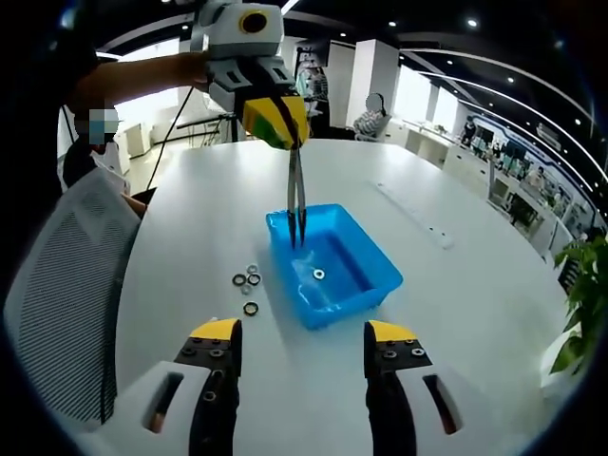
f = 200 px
Input: Need depth of point (148, 146) from the camera. Tell me briefly.
Output: Point (148, 146) sits about 2.98 m away.
Input: If I'm looking through this camera, how far away is point (338, 86)? Tell me briefly.
Output: I'd say 3.44 m.
Input: Point (370, 68) nearer to the lens than point (265, 302)?
Output: no
Input: Of point (355, 398) and point (402, 228), which sits deeper in the scene? Tell me briefly.
Output: It's point (402, 228).
Input: Camera-to-point (230, 162) range? Tell me briefly.
Output: 0.56 m.
